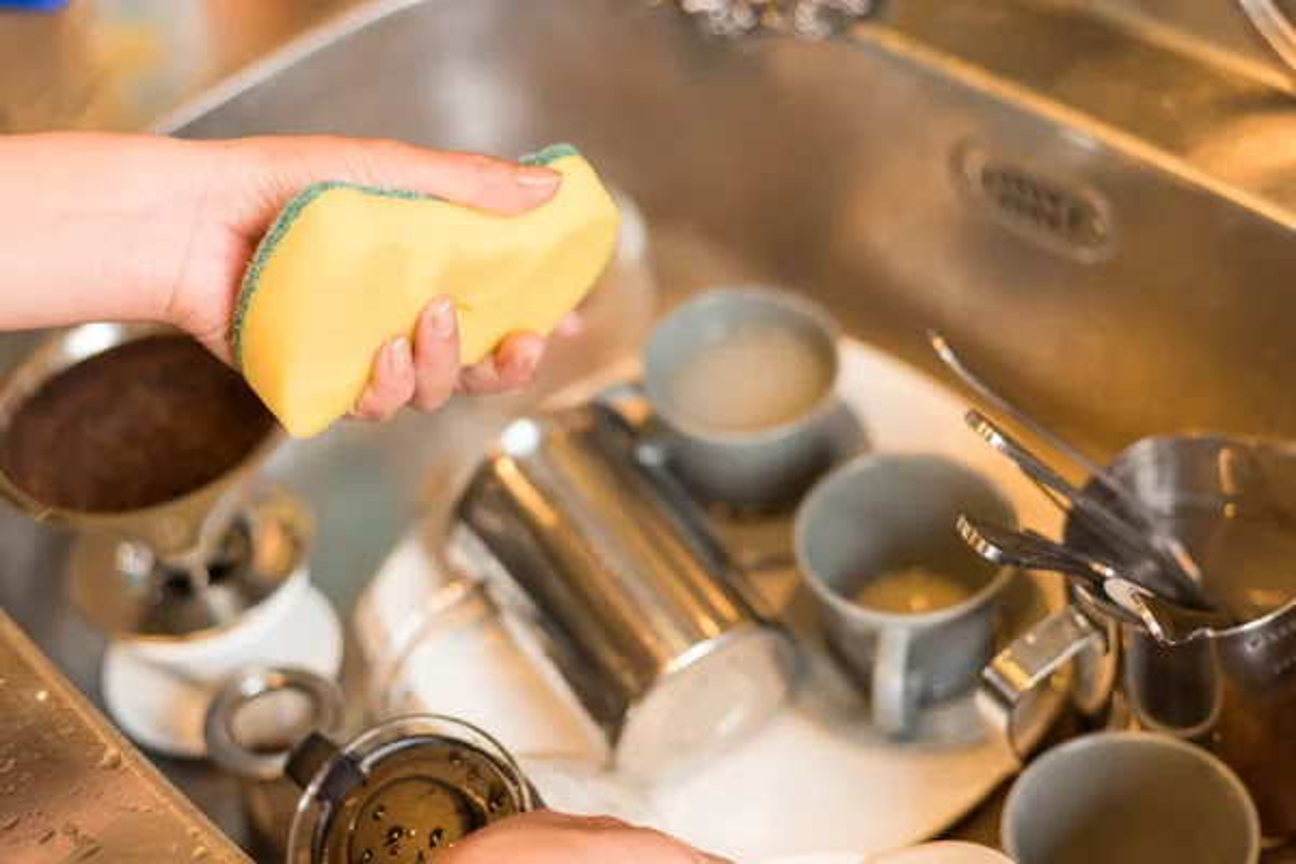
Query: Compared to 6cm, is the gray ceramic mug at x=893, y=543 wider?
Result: Yes
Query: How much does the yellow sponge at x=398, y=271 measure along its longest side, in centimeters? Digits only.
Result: 9.9
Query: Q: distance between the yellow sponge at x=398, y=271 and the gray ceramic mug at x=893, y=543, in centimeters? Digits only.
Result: 18.2
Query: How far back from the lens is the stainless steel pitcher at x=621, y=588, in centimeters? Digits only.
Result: 58.9
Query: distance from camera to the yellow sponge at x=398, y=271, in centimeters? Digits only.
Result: 51.9
